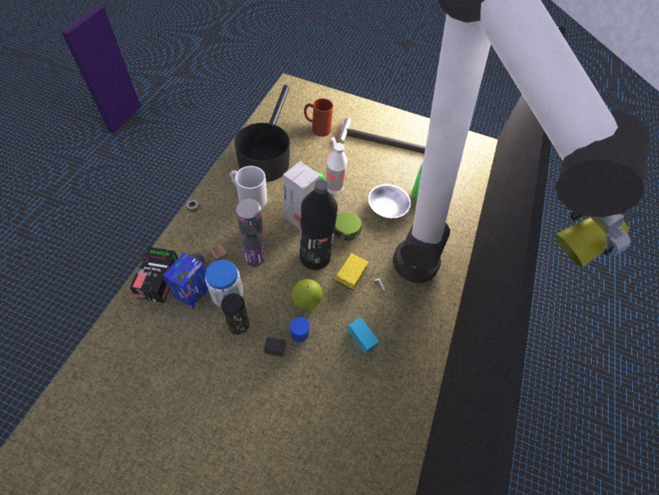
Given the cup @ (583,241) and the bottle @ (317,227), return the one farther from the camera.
the bottle
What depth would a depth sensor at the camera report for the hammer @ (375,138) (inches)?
56.9 inches
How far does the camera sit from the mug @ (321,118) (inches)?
54.8 inches
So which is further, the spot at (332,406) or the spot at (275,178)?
the spot at (275,178)
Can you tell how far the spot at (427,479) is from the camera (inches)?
33.4 inches
